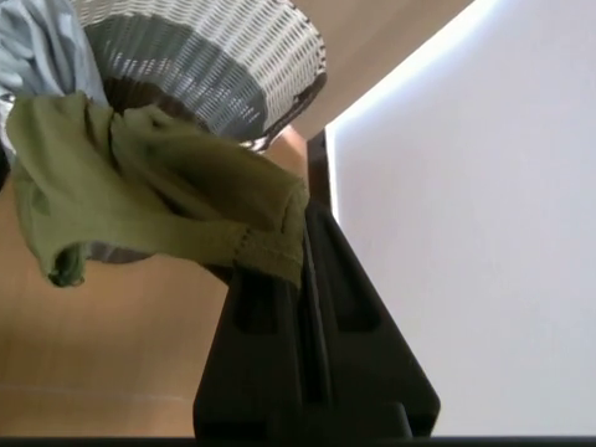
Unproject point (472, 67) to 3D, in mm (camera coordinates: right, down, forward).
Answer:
(339, -304, 818)

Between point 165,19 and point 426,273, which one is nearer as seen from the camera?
point 165,19

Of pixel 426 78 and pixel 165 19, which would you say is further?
pixel 426 78

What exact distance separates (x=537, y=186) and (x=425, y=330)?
0.34 meters

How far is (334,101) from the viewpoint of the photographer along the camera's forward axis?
1.14 metres

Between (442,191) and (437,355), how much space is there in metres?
0.32

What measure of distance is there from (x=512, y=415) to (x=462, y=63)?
64.8 cm

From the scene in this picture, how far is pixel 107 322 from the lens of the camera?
2.320 feet

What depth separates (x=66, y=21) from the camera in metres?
0.38

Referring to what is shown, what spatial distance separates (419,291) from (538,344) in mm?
237

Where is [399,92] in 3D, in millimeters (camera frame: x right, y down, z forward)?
(231, -300, 948)

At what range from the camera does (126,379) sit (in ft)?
2.31

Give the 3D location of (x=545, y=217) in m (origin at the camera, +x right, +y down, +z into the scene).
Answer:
(0.404, -0.009, 0.695)

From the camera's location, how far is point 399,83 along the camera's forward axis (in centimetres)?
95.2

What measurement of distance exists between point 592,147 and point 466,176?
7.87 inches

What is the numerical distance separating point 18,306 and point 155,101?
0.46 metres

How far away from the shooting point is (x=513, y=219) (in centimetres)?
73.5

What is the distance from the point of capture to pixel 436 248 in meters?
0.84

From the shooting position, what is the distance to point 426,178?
0.88 m

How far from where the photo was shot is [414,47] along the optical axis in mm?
948
